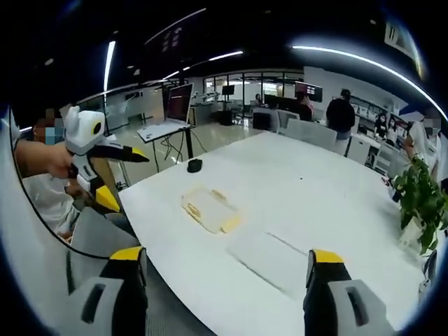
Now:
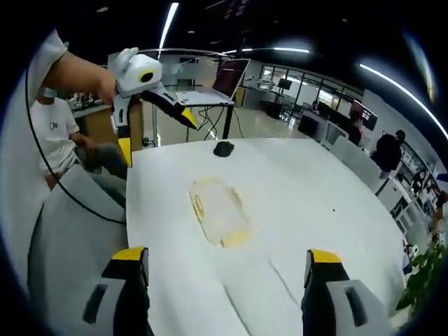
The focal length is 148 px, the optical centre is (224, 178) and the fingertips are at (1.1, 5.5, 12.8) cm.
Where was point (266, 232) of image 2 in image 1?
[253, 212]
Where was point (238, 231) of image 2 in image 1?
[232, 219]
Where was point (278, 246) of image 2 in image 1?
[267, 218]
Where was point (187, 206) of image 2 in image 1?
[183, 215]
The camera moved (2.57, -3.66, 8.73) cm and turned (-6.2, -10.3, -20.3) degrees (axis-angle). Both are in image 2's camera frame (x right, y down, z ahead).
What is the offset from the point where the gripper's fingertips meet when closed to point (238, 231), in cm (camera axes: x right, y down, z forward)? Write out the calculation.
In image 1: (232, 219)
Lens distortion: too large to triangulate
Depth ≈ 30.7 cm
Right of the camera ≈ 3.0 cm
Down from the camera ≈ 11.7 cm
From the fingertips = (right, down, depth) - fingertips = (3.0, 11.7, 30.7) - (1.1, 5.5, 12.8) = (1.9, 6.2, 17.9) cm
Between the fingers? no
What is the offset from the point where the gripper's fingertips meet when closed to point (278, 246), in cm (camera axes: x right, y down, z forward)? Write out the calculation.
In image 1: (267, 218)
Lens distortion: too large to triangulate
Depth ≈ 29.0 cm
Right of the camera ≈ 11.9 cm
Down from the camera ≈ 15.1 cm
From the fingertips = (right, down, depth) - fingertips = (11.9, 15.1, 29.0) - (1.1, 5.5, 12.8) = (10.8, 9.6, 16.2) cm
Between the fingers? no
